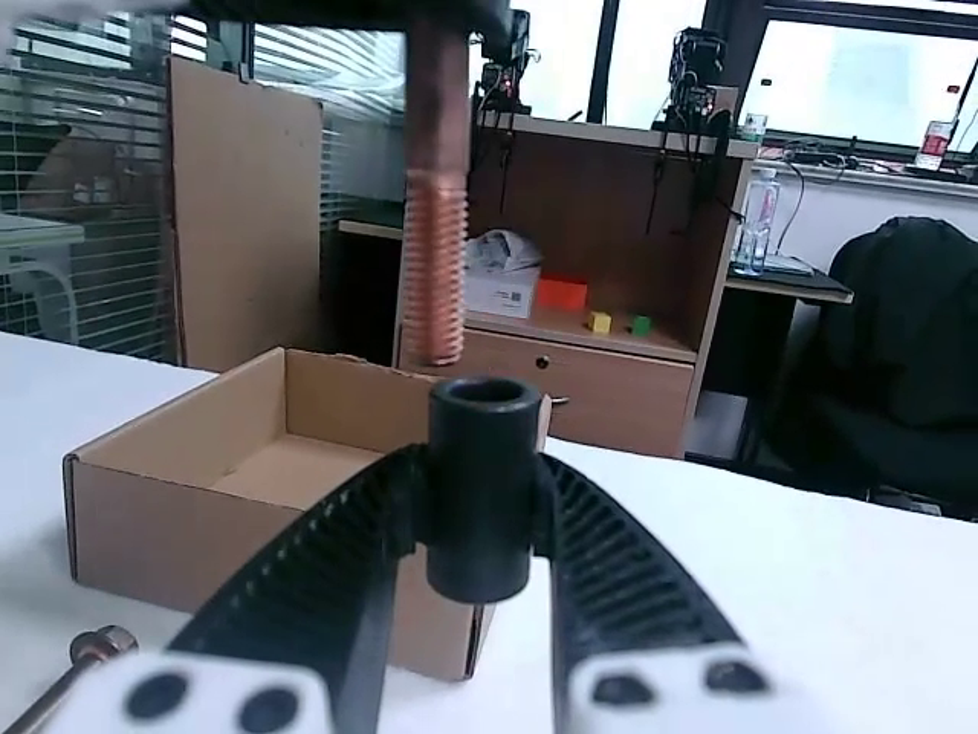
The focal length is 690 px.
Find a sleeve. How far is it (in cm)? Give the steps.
Location: (483, 506)
Endpoints: (468, 602), (491, 378)
Size in pixels = √((491 - 468)² + (602 - 378)²) = 225 px
Physical size ≈ 4.2 cm
Depth = focal length · physical size / size in pixels = 690 · 4.2 / 225 = 12.9 cm
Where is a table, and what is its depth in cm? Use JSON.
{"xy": [871, 610], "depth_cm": 31.4}
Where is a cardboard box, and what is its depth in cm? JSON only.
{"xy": [197, 528], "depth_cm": 23.6}
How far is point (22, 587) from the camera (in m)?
0.255
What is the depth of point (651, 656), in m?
0.081
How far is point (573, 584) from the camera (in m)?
0.096
